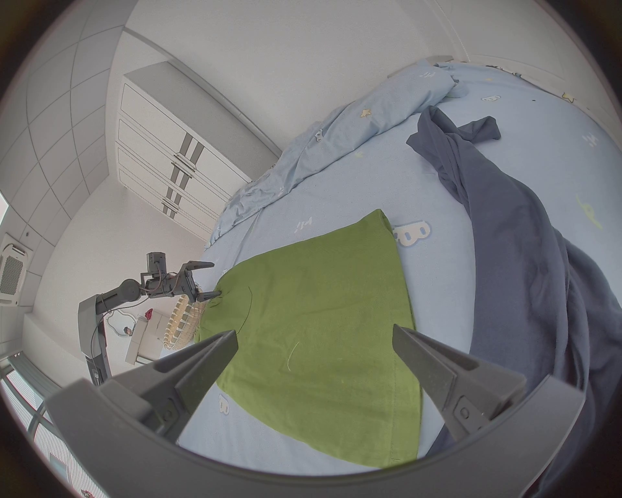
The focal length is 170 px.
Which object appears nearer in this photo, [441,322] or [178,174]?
[441,322]

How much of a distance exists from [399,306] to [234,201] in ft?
3.173

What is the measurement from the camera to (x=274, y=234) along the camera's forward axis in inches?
17.61

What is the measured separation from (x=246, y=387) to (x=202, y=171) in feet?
5.231

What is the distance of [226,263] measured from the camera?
0.615 m

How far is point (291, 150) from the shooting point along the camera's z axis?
674 millimetres

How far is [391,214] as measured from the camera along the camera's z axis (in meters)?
0.224

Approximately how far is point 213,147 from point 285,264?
1.255 meters

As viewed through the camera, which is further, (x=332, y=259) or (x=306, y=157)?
(x=306, y=157)

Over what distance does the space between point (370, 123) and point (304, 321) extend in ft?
1.592

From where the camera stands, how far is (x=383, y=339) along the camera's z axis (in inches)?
5.68

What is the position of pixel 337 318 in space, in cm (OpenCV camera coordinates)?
(3.3, 8.2, 19.1)

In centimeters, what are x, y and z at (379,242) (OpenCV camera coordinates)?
(9.1, -0.9, 21.0)

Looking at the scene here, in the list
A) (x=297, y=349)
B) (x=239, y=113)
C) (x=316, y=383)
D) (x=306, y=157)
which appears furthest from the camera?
(x=239, y=113)

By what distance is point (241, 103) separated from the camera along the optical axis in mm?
1124

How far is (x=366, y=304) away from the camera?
17.8cm

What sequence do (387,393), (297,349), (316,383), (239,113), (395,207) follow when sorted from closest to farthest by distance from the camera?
(387,393) → (316,383) → (297,349) → (395,207) → (239,113)

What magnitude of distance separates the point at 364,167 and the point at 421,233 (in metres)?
0.225

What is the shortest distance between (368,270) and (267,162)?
1.535m

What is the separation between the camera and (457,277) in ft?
0.421

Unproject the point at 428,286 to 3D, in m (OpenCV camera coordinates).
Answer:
(0.119, 0.037, 0.145)

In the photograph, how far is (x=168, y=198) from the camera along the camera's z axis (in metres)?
1.572

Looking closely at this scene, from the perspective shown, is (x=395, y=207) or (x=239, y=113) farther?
(x=239, y=113)
